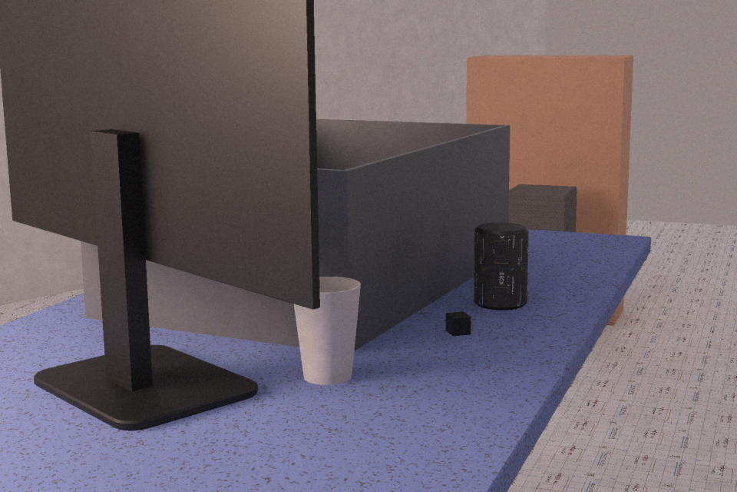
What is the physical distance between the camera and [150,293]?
138.0 cm

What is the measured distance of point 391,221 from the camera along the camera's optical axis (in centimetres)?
134.6

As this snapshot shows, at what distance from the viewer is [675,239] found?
527.8 cm

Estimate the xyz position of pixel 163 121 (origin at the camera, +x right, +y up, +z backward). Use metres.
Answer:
(-0.202, 0.122, -1.042)

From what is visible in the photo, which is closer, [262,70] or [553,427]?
[262,70]

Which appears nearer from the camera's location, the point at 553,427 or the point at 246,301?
the point at 246,301

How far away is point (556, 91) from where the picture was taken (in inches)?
145.62

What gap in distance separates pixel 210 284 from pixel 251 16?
1.639 ft

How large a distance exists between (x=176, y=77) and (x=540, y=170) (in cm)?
287.5

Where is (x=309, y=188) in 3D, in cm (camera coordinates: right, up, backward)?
(-5.0, 4.8, -88.7)

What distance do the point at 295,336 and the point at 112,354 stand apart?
245 mm

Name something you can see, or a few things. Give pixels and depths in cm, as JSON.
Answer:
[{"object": "can", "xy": [500, 266], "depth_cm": 143.7}, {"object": "monitor", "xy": [164, 171], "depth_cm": 105.3}]

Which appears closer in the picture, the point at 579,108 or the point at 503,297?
the point at 503,297

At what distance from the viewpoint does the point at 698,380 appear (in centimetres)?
320.0

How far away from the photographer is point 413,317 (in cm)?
142.4

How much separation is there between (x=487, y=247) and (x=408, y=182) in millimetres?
148

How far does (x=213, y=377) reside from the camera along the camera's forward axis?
1156 mm

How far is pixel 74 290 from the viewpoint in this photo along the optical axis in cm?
437.4
